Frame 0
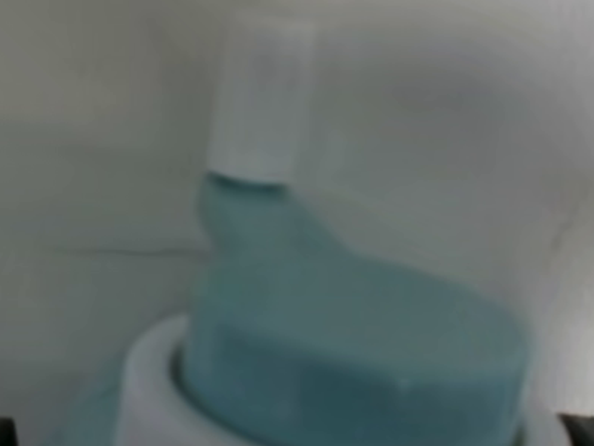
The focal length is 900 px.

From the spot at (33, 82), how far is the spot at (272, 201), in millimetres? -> About 38 mm.
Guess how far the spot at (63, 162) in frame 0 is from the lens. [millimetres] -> About 130 mm.
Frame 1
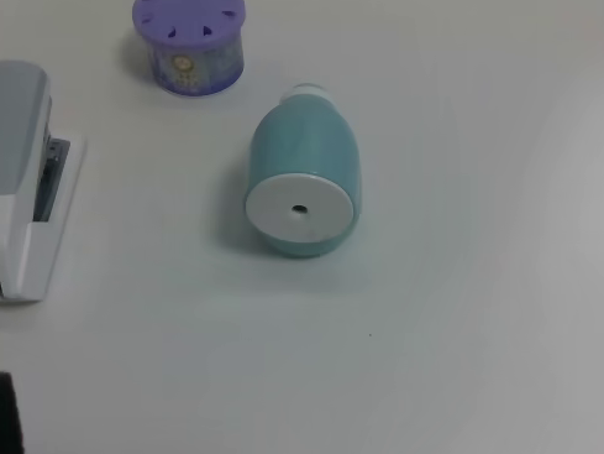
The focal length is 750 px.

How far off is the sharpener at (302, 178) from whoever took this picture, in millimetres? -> About 389 mm.
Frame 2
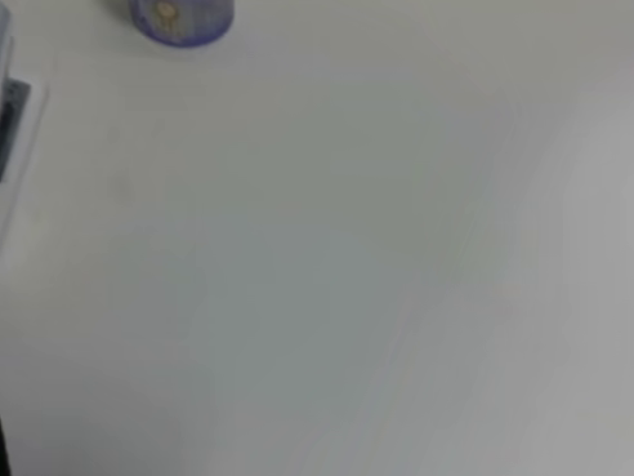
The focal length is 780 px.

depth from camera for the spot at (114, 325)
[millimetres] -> About 402 mm.
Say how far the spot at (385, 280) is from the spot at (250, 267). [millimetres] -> About 75 mm.
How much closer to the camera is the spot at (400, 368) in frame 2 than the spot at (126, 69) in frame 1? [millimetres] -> 148 mm.
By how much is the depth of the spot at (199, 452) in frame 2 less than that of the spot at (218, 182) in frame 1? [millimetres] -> 115 mm.
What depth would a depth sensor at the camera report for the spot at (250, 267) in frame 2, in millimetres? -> About 428 mm.
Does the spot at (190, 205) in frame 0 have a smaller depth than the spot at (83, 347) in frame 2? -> Yep.
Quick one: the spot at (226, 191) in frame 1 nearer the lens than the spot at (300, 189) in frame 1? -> Nope.
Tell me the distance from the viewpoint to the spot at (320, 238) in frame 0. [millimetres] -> About 127 mm.
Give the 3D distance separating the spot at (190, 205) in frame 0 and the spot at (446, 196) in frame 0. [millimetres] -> About 36 mm.
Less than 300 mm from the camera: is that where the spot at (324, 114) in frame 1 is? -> Nope.
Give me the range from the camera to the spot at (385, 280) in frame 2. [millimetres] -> About 435 mm.
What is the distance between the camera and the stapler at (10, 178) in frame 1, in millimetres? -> About 396 mm.
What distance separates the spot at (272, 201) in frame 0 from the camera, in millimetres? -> About 125 mm.
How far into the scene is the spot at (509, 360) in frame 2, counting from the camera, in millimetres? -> About 419 mm.
